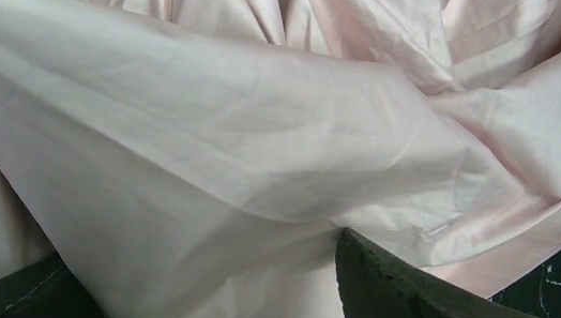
- farther target (point [378, 254], point [13, 187]): point [378, 254]
- point [148, 266] depth value: 11 cm
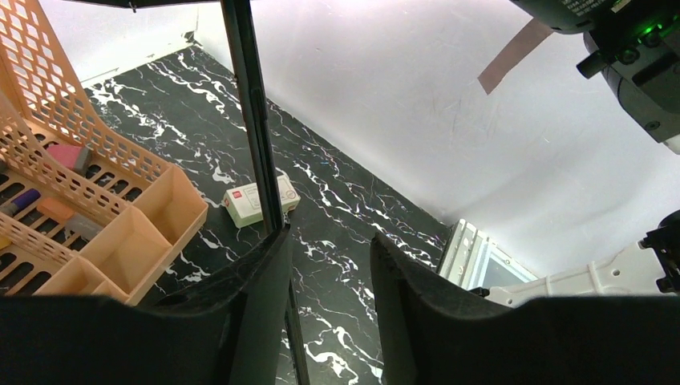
- farther target (point [193, 268], point [104, 277]): point [193, 268]
- point [65, 31] depth value: 54 cm
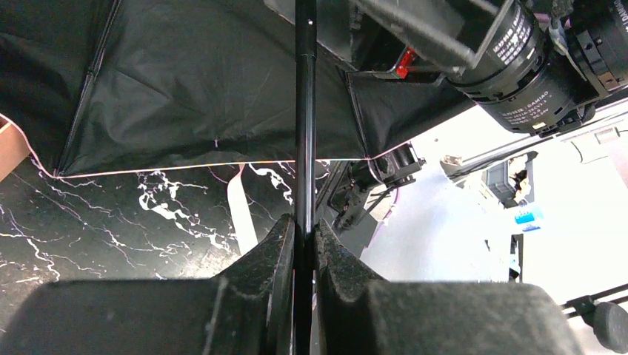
- farther target (point [478, 237], point [165, 32]): point [478, 237]
- point [144, 288] depth value: 3 cm
